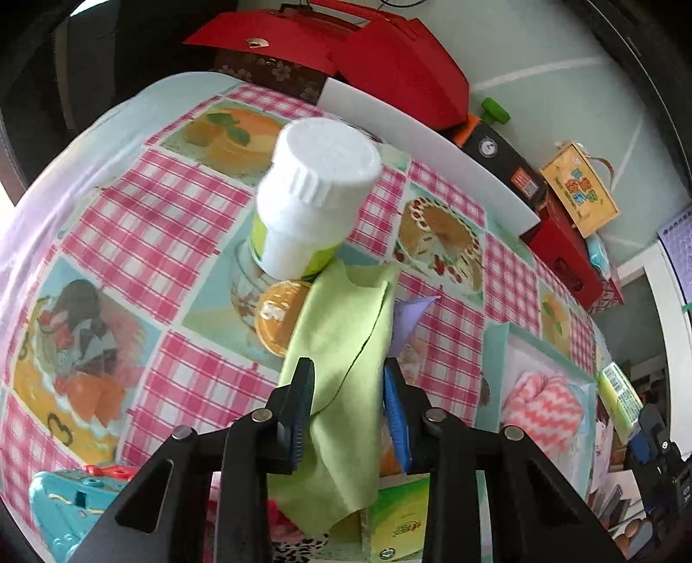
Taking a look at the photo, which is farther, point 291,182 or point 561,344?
point 561,344

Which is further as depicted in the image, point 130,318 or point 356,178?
point 130,318

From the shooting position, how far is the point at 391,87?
27.8cm

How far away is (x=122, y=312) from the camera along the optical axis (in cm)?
12.7

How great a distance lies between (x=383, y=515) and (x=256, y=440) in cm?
11.8

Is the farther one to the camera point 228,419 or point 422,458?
point 228,419

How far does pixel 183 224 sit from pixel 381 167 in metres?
0.146

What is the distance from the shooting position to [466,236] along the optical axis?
0.282 m

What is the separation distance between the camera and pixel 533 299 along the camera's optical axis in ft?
0.988

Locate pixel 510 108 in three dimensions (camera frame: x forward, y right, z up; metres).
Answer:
(0.418, 0.398, 0.454)

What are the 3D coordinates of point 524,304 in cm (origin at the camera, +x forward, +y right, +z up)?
(28.7, 23.3, -0.8)

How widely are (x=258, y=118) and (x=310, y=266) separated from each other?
204mm

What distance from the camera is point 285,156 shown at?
9.7 centimetres

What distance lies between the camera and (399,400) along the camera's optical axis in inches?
3.50

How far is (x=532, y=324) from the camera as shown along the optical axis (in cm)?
28.1

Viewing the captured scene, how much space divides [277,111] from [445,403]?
34.4 cm

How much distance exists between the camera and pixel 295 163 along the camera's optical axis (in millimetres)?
96
